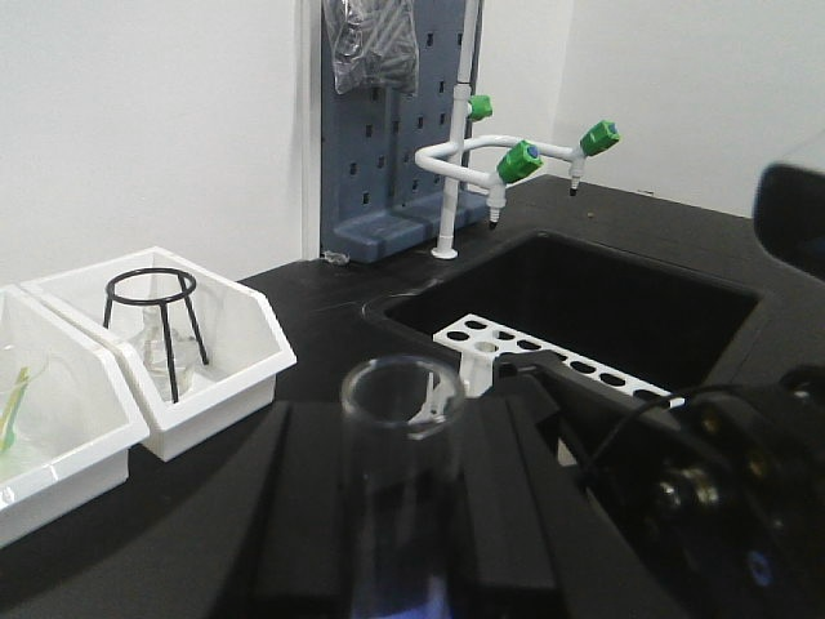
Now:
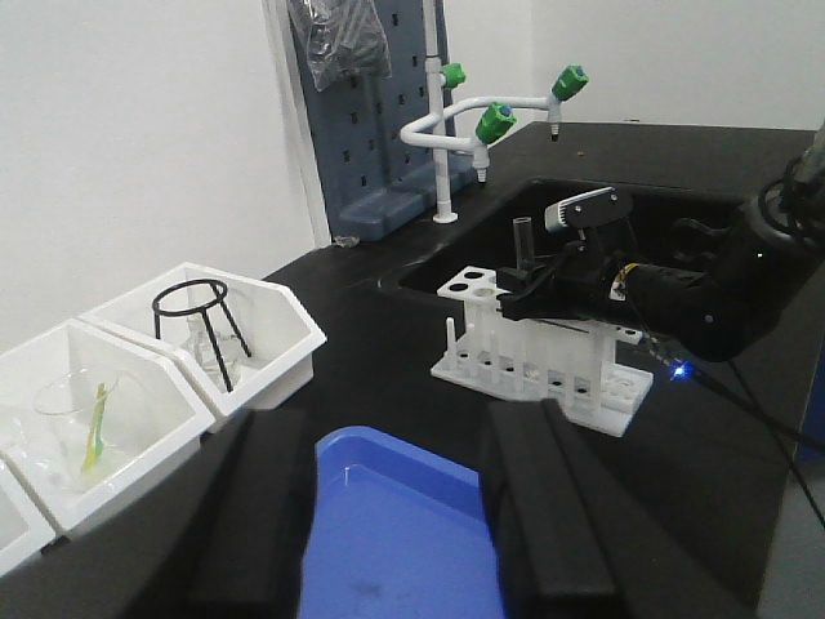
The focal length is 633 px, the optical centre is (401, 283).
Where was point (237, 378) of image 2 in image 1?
[187, 387]
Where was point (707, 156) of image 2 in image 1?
[719, 242]
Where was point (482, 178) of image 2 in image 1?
[494, 218]
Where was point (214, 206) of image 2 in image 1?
[201, 193]
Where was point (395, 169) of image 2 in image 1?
[400, 193]
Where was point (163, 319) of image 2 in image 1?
[115, 305]
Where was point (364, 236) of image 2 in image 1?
[355, 256]
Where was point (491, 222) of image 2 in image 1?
[491, 267]
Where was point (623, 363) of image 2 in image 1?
hidden
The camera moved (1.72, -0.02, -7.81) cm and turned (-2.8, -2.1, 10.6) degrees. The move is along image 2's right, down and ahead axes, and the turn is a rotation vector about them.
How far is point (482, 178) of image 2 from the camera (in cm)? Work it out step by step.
Same point in image 1: (494, 218)
Lens distortion: small
Corrected for the turn = (494, 218) rotated by (2.8, 2.1, -10.6) degrees = (502, 168)
Parallax in x = 502 - 482 = 20 px
Pixels from centre = 502 - 401 = 101 px
Depth = (focal length * move right - pixels from centre * move ahead) / parallax = (633 * 1.72 - 101 * (-7.81)) / 20 = (1088.76 - (-788.81)) / 20 = 1877.57 / 20 = 93.9 cm
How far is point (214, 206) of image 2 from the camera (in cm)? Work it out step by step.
Same point in image 1: (201, 193)
Lens distortion: small
Corrected for the turn = (201, 193) rotated by (2.8, 2.1, -10.6) degrees = (209, 199)
Parallax in y = 199 - 206 = -7 px, too small to triangulate
Depth ~ 92.3 cm
